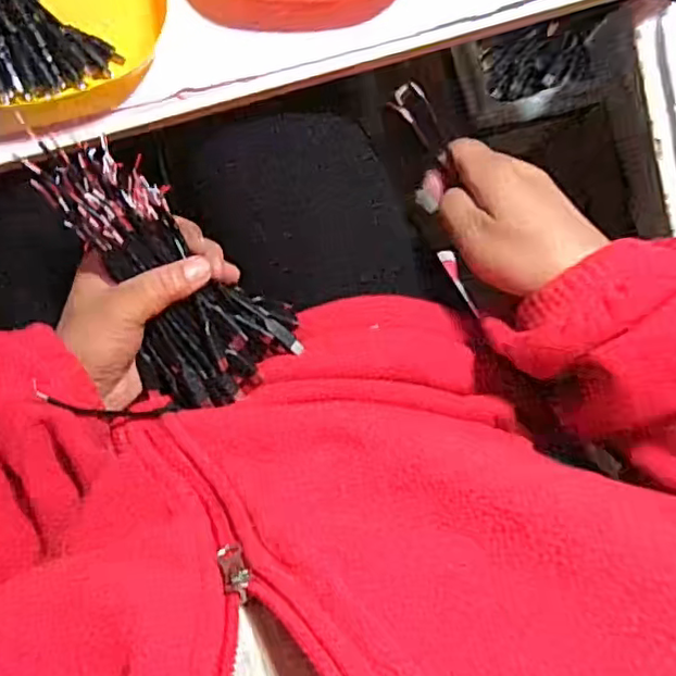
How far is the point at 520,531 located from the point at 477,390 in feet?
0.510

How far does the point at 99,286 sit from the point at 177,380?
72 millimetres

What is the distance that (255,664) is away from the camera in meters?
0.215

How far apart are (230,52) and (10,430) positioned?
0.822 feet

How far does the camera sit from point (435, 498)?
281mm

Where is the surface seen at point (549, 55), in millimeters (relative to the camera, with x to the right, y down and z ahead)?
(233, -330, 822)

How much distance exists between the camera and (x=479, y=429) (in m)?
0.378

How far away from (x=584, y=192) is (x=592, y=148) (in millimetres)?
44

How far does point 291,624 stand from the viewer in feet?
0.667

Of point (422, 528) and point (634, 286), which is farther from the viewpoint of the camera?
point (634, 286)

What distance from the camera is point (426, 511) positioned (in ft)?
0.887

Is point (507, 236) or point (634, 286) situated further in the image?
point (507, 236)

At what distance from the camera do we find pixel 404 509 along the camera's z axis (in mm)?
272

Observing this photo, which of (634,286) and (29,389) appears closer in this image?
(29,389)

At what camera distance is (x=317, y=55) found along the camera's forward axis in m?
0.384

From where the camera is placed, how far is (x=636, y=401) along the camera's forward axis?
341mm

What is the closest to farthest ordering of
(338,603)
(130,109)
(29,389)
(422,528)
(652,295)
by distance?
(338,603) < (422,528) < (29,389) < (652,295) < (130,109)

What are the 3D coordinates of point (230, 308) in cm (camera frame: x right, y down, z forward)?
(-6.6, -1.8, 38.2)

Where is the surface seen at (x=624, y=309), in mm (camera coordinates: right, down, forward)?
(125, -14, 337)

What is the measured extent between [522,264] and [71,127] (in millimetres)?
263

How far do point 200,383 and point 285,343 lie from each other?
0.056 metres

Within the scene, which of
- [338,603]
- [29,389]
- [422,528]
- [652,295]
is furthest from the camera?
[652,295]

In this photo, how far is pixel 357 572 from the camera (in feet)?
0.768
